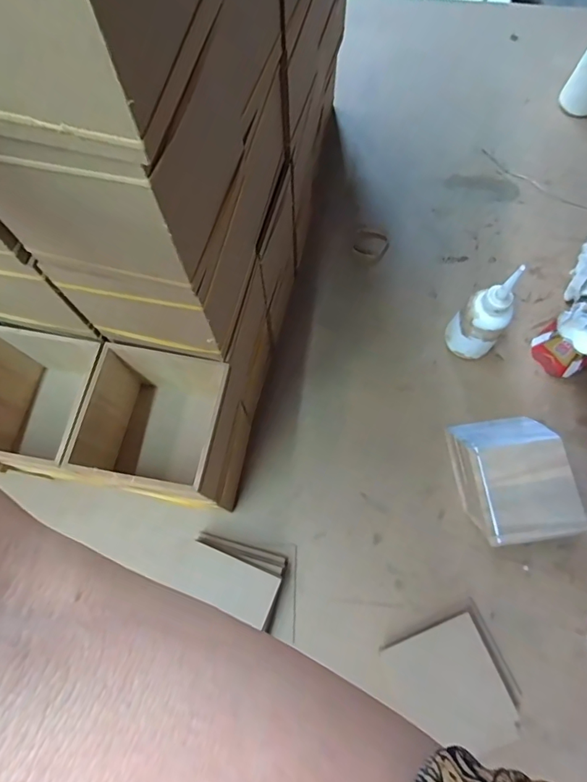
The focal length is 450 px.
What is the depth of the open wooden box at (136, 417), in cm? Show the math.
Endpoints: (162, 351), (127, 484)
Physical span ≈ 13.2 cm
Apparent span = √((162 − 127)² + (484 − 351)²) = 138 px
Distance from the camera = focal length × physical span ÷ apparent span = 450 × 13.2 ÷ 138 = 43.0 cm
